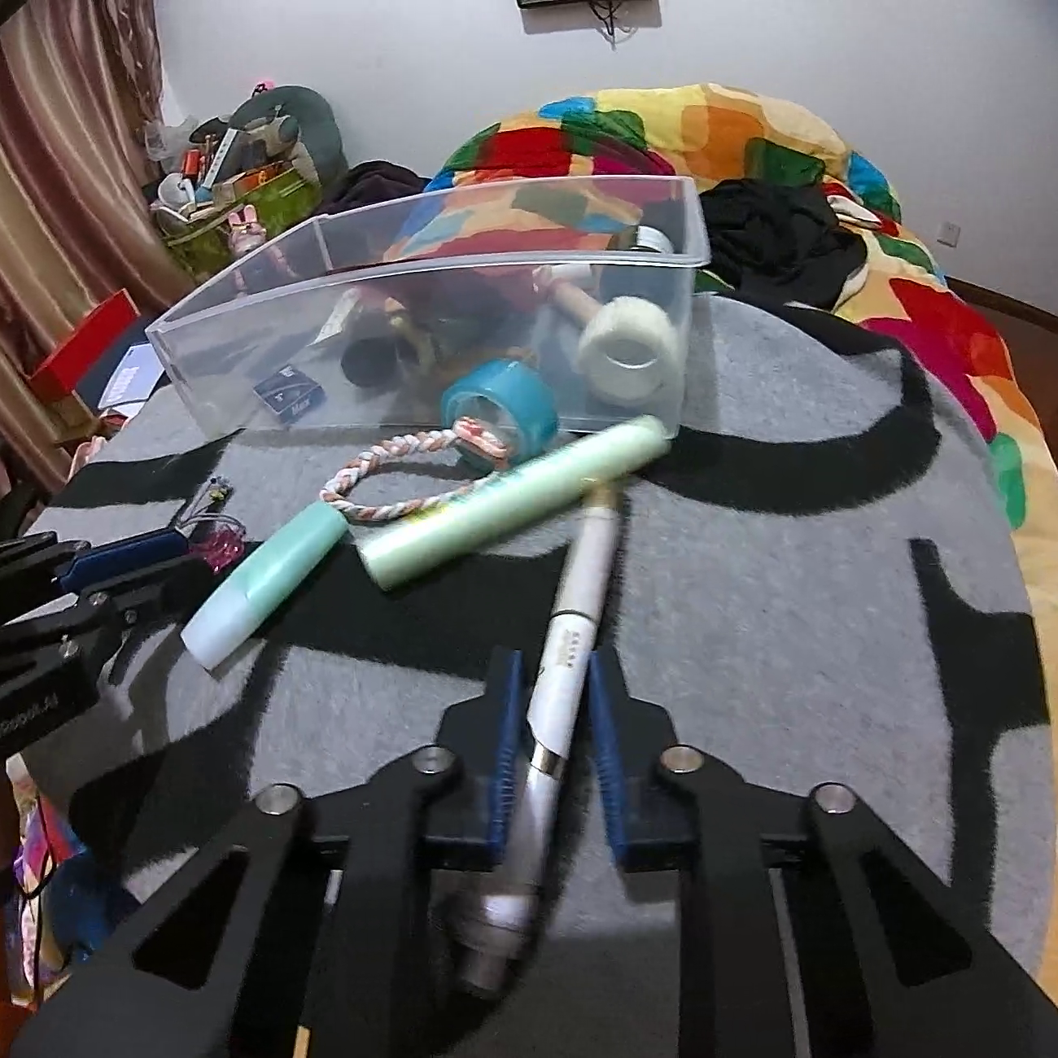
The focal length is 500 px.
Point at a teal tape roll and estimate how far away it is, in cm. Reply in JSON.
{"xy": [506, 395], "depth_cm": 15.6}
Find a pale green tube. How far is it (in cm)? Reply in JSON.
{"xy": [416, 545], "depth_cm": 14.8}
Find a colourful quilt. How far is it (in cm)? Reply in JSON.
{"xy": [710, 133], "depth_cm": 58.0}
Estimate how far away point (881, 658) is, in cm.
11.9
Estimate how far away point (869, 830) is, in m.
0.054
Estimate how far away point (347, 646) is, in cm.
14.0
